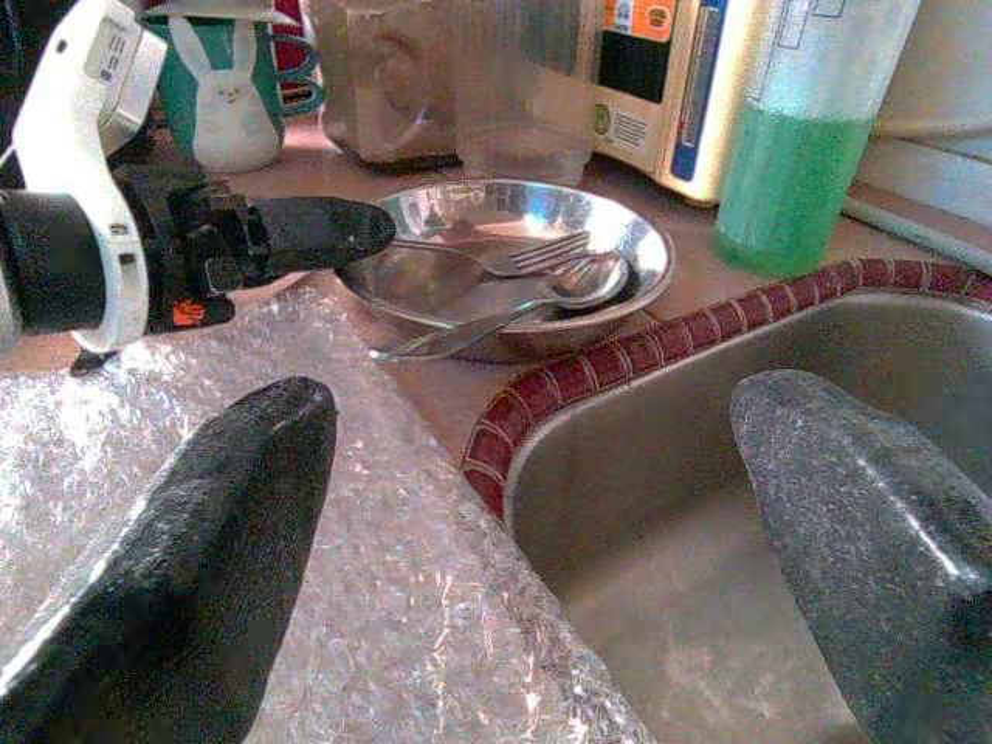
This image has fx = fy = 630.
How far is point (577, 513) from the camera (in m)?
0.298
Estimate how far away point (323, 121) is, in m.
0.468
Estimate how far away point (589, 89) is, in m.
0.391
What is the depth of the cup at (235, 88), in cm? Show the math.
Real size ≈ 9.7 cm
Endpoints: (164, 101), (308, 75)
Size in the image = √((308 − 164)² + (101 − 75)²) = 146 px
Distance = focal length × real size ÷ size in the image = 630 × 9.7 ÷ 146 = 41.9 cm
